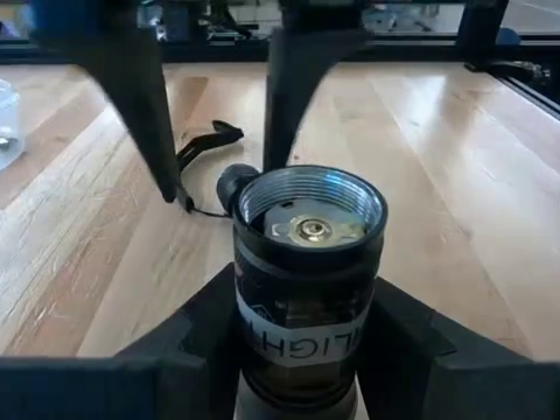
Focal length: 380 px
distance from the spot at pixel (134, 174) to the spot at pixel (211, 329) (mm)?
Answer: around 212 millimetres
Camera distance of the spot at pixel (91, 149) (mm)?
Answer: around 279 millimetres
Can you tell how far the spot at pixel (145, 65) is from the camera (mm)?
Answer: around 144 millimetres
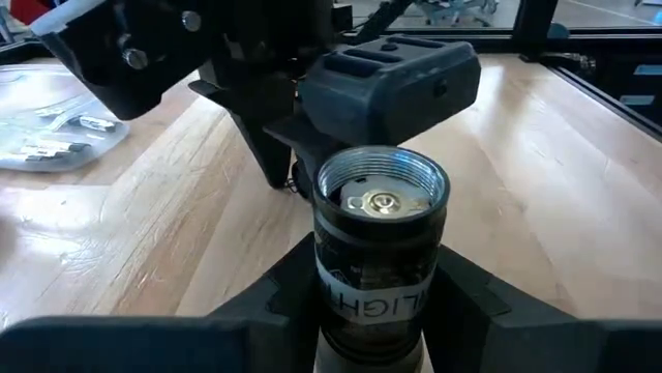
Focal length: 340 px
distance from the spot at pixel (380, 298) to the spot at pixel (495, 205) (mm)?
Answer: around 163 millimetres
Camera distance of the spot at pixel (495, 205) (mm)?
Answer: around 204 millimetres
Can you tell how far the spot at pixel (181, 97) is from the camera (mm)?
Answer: around 345 millimetres
